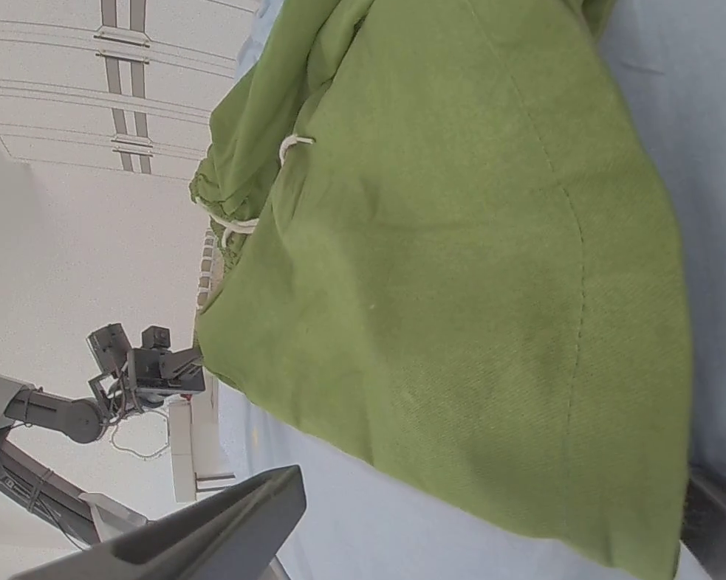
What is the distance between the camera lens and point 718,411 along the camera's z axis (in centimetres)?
4.8

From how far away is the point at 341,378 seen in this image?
7.87 inches

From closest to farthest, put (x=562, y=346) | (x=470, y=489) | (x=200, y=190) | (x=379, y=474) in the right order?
(x=562, y=346), (x=470, y=489), (x=379, y=474), (x=200, y=190)

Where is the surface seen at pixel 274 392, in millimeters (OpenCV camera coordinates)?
(-67, 75, 286)

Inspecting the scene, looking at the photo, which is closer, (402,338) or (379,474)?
(402,338)

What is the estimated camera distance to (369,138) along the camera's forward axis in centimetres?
16.8

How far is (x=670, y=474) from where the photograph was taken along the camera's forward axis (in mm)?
52

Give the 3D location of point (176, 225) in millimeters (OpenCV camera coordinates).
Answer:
(-1308, -433, 2634)

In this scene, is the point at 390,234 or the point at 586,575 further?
the point at 390,234

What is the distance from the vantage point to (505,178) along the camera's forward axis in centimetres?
9.0

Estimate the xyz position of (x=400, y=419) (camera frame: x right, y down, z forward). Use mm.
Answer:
(12, 45, 129)

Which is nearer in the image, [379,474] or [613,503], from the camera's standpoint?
[613,503]

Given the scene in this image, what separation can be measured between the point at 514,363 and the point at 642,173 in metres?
0.053

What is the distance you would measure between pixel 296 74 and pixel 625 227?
0.912ft

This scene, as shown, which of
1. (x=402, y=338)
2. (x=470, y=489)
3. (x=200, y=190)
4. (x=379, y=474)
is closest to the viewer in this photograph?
(x=470, y=489)

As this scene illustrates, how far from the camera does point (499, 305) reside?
94mm

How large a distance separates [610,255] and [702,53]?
0.051m

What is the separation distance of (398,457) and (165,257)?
288.6 centimetres

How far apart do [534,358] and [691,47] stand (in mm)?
81

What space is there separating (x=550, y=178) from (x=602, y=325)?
0.036 m

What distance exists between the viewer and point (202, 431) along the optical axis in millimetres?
3284

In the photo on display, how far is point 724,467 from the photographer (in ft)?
0.149

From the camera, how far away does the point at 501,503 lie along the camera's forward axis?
85mm
